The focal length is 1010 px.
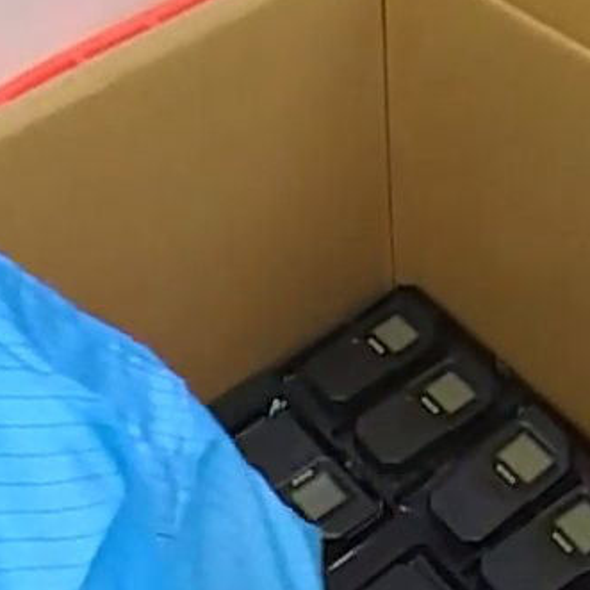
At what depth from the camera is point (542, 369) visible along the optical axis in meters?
0.73

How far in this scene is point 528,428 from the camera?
0.72 meters

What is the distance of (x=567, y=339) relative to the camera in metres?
0.70

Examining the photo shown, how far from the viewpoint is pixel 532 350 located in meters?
0.73

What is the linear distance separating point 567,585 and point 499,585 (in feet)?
0.14

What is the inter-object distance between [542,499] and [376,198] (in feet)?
0.82

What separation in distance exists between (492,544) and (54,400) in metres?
0.53

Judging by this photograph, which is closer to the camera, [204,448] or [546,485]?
[204,448]

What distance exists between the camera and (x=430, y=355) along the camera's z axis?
0.76 m

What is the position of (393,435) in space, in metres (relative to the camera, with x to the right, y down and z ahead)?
(0.072, 0.103, 0.726)

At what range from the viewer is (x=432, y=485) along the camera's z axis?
0.70 m

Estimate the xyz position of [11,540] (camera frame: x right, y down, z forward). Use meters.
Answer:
(-0.054, 0.047, 0.190)

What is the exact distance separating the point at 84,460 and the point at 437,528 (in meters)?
0.52

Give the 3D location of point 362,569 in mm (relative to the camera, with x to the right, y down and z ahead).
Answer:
(46, 187, 668)

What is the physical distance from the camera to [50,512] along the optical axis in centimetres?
19.2

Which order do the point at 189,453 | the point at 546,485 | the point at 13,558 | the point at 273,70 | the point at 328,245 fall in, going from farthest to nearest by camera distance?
the point at 546,485
the point at 328,245
the point at 273,70
the point at 189,453
the point at 13,558

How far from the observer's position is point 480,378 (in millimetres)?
751

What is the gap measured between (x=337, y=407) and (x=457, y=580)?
0.16m

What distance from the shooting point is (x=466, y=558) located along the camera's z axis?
26.22 inches

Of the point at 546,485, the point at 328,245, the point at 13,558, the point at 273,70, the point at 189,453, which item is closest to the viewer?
the point at 13,558

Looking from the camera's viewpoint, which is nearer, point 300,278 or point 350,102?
point 350,102

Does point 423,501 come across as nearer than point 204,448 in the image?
No

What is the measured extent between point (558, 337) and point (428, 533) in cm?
16.7
